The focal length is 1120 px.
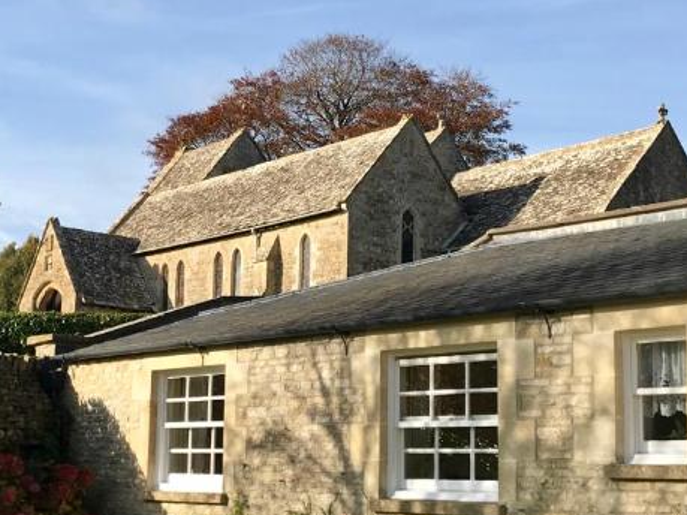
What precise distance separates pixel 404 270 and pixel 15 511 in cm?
625

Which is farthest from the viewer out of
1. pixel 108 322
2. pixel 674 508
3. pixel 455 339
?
pixel 108 322

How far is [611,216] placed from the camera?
15.4m

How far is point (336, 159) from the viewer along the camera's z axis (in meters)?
33.5

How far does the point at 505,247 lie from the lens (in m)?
15.3

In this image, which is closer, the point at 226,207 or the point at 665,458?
the point at 665,458

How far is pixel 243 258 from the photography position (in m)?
33.2

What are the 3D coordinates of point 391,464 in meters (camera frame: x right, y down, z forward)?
(0.48, 2.11, 11.44)

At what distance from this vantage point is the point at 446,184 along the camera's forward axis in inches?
1328

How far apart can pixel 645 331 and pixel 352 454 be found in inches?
135

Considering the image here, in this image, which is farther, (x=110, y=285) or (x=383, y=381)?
(x=110, y=285)

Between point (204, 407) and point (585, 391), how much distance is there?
229 inches

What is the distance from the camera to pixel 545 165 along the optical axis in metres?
34.3

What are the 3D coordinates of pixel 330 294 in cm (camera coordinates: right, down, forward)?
(-20, 51, 1556)

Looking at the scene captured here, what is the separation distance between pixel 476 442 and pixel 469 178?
86.8 ft

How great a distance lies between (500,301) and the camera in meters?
10.7

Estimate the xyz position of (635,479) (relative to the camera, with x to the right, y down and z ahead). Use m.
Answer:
(2.33, 1.81, 9.37)

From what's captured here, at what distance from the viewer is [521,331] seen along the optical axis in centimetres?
1041

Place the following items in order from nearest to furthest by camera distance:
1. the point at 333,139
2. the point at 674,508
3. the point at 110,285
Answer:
the point at 674,508 → the point at 110,285 → the point at 333,139

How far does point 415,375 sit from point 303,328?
1522mm

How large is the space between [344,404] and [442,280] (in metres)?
2.30

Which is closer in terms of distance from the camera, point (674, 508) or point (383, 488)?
point (674, 508)

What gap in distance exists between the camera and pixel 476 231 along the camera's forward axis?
32749 millimetres
